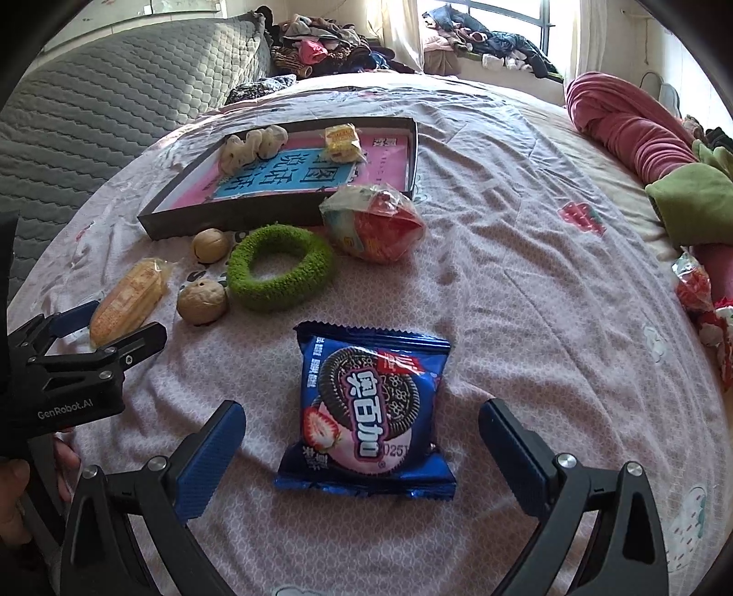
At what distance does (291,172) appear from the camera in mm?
285

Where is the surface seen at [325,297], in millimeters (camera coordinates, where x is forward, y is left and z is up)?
(163, 22, 14)

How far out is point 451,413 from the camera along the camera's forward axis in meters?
0.115

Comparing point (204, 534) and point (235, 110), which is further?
point (235, 110)

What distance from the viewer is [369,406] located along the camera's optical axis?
0.334ft

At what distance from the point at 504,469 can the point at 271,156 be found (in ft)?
1.316

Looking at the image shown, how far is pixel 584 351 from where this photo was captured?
0.127m

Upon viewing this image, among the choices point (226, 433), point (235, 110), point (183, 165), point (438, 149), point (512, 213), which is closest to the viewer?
point (226, 433)

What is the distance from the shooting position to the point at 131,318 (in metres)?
0.155

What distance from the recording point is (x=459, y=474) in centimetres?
10.0

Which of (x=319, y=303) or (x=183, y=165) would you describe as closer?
(x=319, y=303)

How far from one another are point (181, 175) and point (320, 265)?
1.019ft

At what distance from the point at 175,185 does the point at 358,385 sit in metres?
0.366

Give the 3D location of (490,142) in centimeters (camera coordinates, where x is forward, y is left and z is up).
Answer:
(32.5, -18.8, 26.3)

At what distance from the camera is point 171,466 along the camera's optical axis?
0.061 meters

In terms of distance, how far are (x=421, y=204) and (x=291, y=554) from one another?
26.2 centimetres

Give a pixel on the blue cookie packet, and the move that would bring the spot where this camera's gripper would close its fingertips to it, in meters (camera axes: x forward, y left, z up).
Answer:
(369,408), offset (-0.028, -0.001, 0.004)

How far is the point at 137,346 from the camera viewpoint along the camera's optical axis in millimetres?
123
